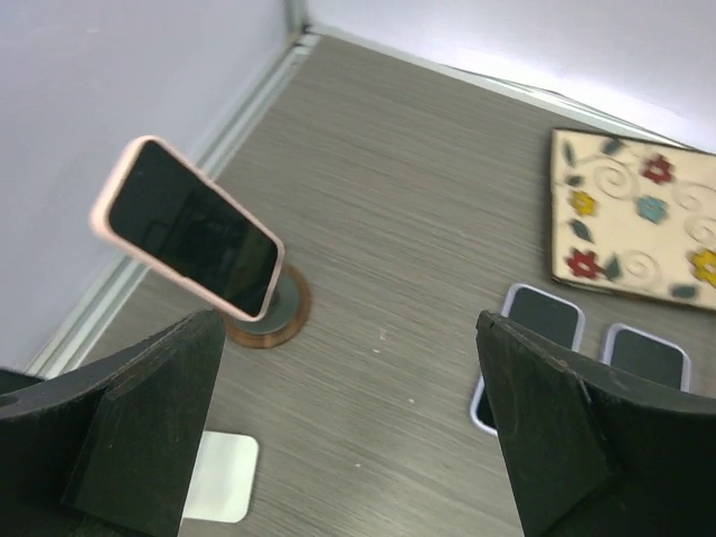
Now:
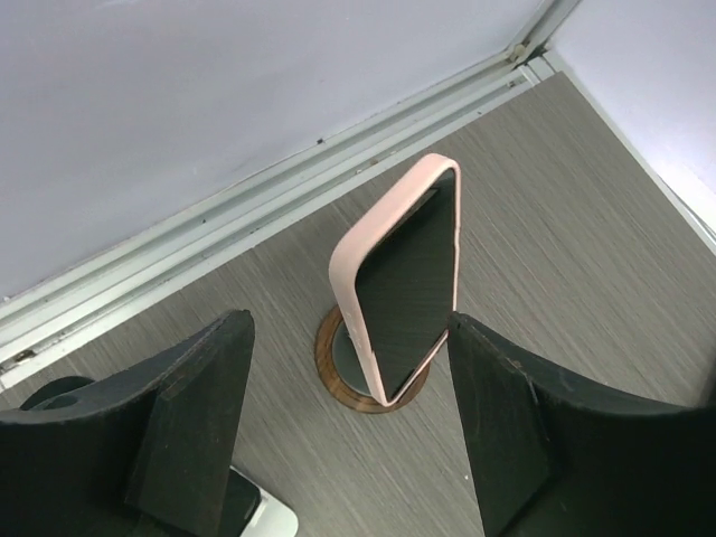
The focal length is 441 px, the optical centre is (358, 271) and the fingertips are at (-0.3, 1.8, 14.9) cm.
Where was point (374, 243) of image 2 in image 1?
[108, 206]
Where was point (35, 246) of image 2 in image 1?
out of view
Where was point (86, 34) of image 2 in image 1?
out of view
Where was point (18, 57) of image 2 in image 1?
out of view
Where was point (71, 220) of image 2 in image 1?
out of view
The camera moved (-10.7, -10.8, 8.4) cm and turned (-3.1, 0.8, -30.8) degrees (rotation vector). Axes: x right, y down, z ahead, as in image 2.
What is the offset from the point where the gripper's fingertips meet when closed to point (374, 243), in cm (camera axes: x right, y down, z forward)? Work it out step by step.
Same point in image 1: (108, 206)
Lens distortion: small
Corrected for the turn = (108, 206) rotated by (3.1, -0.8, 30.8) degrees = (172, 58)
Shift in x = 172 - 374 = -202 px
Pixels from centre = 172 - 358 = -186 px
Depth = (focal length · move right - pixels from centre · move ahead) / shift = (441 · (-10.7) - (-186) · 8.4) / (-202) = (-4718.7 - (-1562.4)) / (-202) = -3156.3 / (-202) = 15.6 cm
Right of the camera = (x - centre x) · depth / focal length = (374 - 358) · 15.6 / 441 = 0.6 cm
Down from the camera = (y - centre y) · depth / focal length = (243 - 271) · 15.6 / 441 = -1.0 cm
Offset = (right, down, depth) - fingertips = (0.6, -1.0, 15.6) - (-0.3, 1.8, 14.9) = (0.9, -2.8, 0.7) cm
If I closed now, would that point be between the fingertips? no
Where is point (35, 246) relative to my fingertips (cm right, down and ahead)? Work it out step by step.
Same point in image 1: out of view, so can't triangulate
Depth by eye ≈ 29.9 cm
Right of the camera ≈ -22.3 cm
Down from the camera ≈ -1.7 cm
Offset = (right, down, depth) - fingertips = (-22.3, -1.7, 29.9) - (-0.3, 1.8, 14.9) = (-22.0, -3.5, 15.0) cm
If I closed now, would that point be between the fingertips? no
